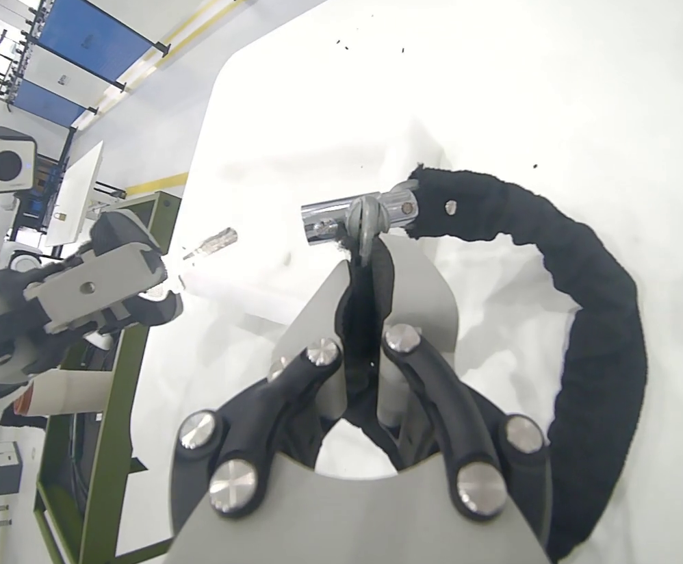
Query: What depth would a depth sensor at the camera report for the chrome cylinder at x=329, y=215? Answer in centimeters. No need to be exact. Leave out the unit.
Result: 14
Query: Quick check: how far is the chrome cylinder at x=329, y=215 from the spot at x=584, y=311? Answer in centimeters. No need to be exact. Leave out the unit.
Result: 14
Query: What's the range from the camera to the spot at x=615, y=133? Answer in centimeters. No need to be exact. Leave out the unit.
Result: 17
Query: Estimate depth: the spot at x=561, y=506. Answer in centimeters. No need to be exact. Leave out the unit.
Result: 15
Query: Range to the spot at x=571, y=540? Answer in centimeters. No need to be exact. Leave out the unit.
Result: 15
